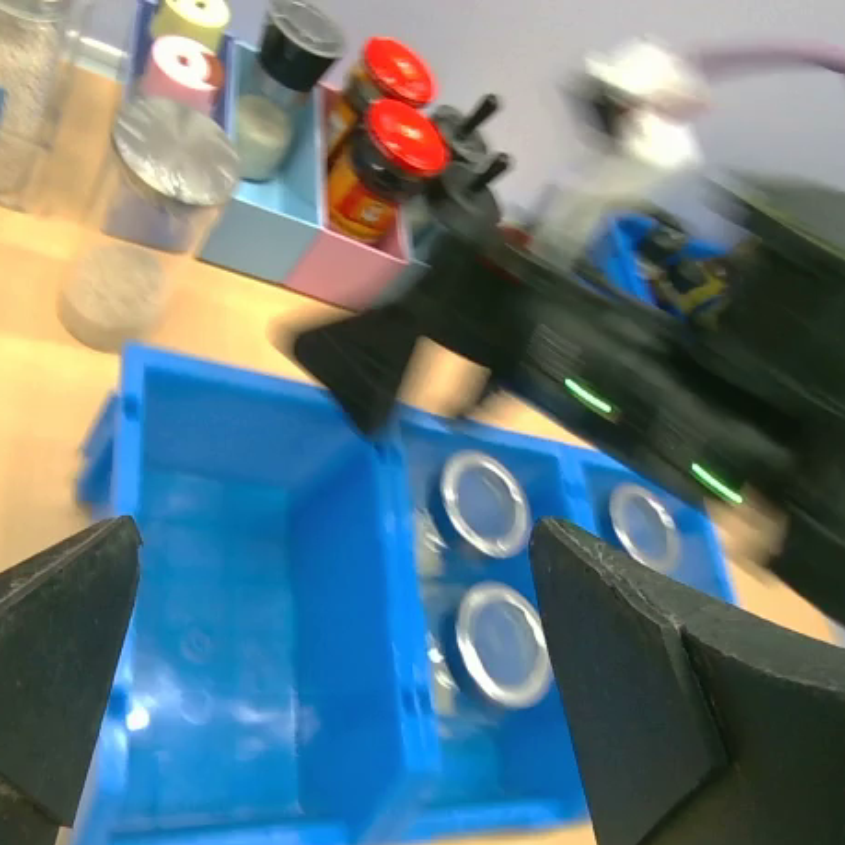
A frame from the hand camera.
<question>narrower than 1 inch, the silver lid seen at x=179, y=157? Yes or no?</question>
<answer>No</answer>
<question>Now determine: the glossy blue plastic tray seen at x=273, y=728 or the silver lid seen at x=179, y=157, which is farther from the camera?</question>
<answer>The glossy blue plastic tray</answer>
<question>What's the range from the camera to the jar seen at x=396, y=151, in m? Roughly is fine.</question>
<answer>0.49 meters</answer>
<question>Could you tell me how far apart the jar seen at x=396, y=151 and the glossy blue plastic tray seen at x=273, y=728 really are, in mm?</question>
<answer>383 millimeters</answer>
